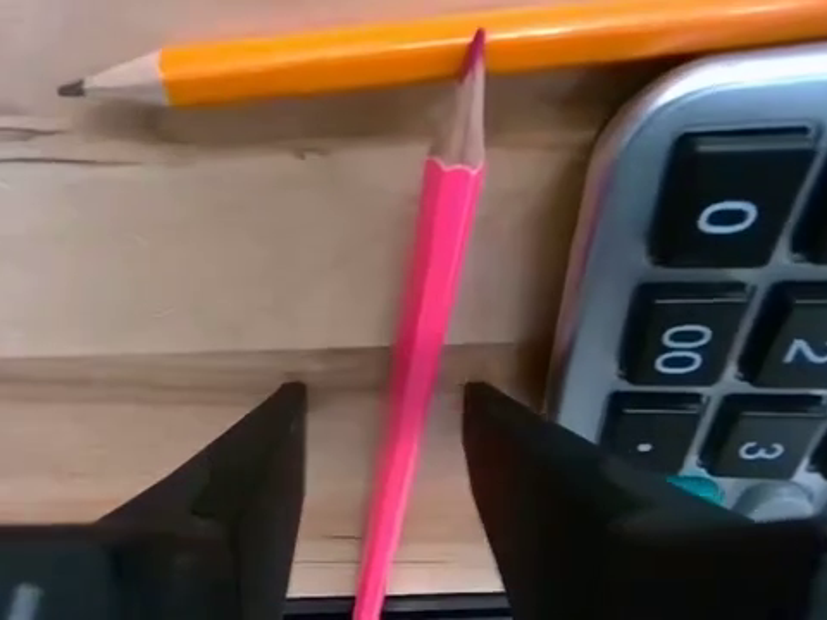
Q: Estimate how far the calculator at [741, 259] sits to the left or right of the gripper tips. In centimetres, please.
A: 4.6 centimetres to the right, roughly.
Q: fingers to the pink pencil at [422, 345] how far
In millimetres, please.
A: My estimate: 24 millimetres.
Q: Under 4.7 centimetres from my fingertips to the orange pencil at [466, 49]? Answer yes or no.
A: No
